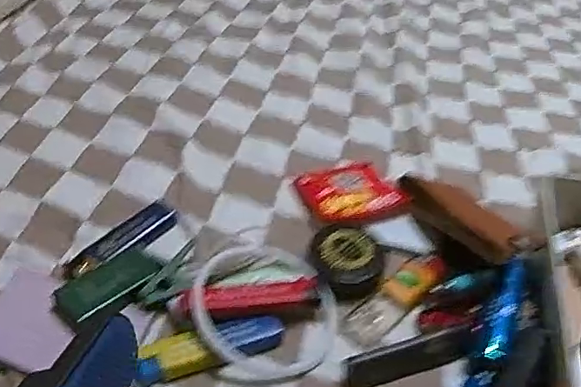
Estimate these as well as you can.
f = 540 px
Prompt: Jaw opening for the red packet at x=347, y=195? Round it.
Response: around 7 cm

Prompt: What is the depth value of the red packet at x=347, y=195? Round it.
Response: around 37 cm

